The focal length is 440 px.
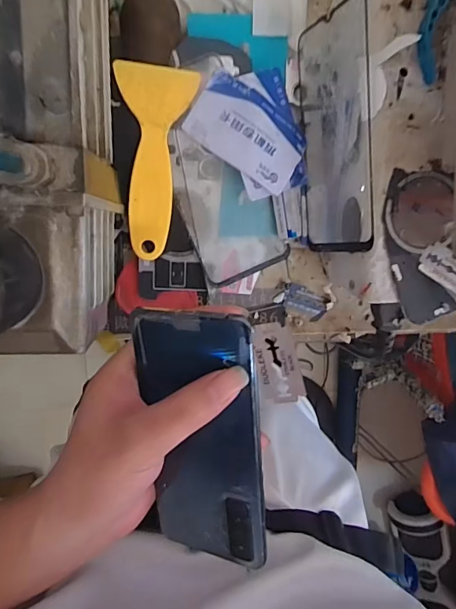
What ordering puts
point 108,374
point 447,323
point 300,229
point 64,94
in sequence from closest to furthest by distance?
point 64,94
point 108,374
point 300,229
point 447,323

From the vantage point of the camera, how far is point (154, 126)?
1.016ft

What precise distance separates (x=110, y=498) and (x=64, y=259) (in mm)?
124

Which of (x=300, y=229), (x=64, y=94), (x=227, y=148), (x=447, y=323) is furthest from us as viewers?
(x=447, y=323)

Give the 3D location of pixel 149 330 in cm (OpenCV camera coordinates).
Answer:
(-4.2, 1.4, 23.6)

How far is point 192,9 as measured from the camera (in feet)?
1.066

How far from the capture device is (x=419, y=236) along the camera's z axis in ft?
0.953

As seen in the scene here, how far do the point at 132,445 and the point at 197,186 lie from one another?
7.84 inches

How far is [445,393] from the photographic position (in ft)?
3.690

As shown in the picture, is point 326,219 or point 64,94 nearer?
point 64,94

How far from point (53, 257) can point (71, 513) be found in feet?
0.427

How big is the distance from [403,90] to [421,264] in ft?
0.366

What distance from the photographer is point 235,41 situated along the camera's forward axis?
12.62 inches

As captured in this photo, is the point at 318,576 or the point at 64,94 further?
the point at 318,576

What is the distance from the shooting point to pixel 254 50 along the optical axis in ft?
1.050

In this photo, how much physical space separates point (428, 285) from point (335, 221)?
0.089 metres

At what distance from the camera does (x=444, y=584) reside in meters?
1.565

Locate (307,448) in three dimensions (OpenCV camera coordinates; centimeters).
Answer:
(7.6, 13.9, 41.9)

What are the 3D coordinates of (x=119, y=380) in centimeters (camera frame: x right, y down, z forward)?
(-6.2, 4.3, 24.7)

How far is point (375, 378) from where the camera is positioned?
125.8cm

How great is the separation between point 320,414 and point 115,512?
4.147ft

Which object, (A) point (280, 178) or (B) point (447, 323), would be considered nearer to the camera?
(A) point (280, 178)

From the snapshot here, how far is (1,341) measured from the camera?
20.7 centimetres
